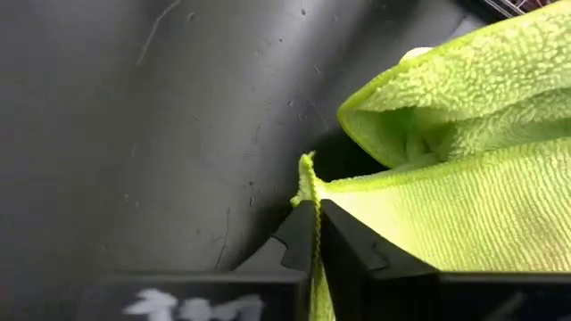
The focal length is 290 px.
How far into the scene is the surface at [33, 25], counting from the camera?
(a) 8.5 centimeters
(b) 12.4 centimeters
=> b
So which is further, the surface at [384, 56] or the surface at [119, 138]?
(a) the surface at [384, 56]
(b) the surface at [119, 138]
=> a
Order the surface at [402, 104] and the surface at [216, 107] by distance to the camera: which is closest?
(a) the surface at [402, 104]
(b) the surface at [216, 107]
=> a
